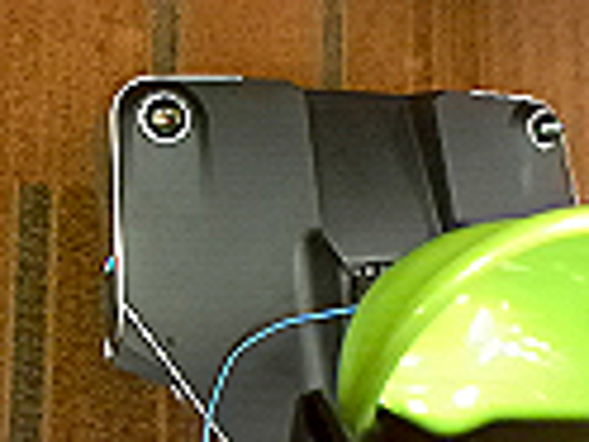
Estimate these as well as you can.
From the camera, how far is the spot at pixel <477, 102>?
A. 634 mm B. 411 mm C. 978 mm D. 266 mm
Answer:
A.
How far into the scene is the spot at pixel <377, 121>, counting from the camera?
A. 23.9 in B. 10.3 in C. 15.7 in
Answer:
A.
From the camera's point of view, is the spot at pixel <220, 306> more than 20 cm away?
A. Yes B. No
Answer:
A.
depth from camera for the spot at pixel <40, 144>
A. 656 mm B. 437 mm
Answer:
A.
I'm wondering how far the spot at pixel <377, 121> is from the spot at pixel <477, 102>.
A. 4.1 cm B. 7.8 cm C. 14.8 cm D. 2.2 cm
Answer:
C.
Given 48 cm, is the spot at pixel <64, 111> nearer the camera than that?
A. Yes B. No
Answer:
B.
